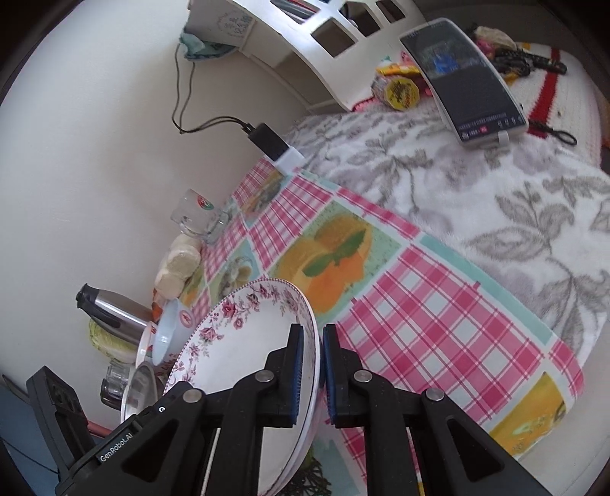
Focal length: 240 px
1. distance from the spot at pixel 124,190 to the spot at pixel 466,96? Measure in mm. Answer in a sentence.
The spot at pixel 466,96 lies at a distance from the spot at pixel 124,190 of about 777 millimeters.
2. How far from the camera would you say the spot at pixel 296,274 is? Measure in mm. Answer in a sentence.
From the lens, the spot at pixel 296,274 is about 235 millimeters away.
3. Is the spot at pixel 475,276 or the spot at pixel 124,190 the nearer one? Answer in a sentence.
Between the spot at pixel 124,190 and the spot at pixel 475,276, the nearer to the camera turns out to be the spot at pixel 475,276.
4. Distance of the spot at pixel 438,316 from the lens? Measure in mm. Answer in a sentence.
The camera is separated from the spot at pixel 438,316 by 123 millimeters.
